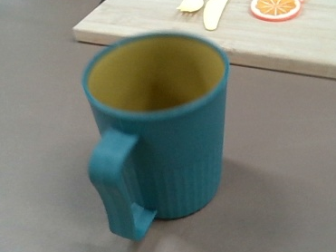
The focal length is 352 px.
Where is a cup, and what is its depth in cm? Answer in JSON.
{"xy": [160, 136], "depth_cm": 17.9}
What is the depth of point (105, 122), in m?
0.181
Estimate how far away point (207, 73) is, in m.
0.216
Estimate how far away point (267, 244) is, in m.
0.223
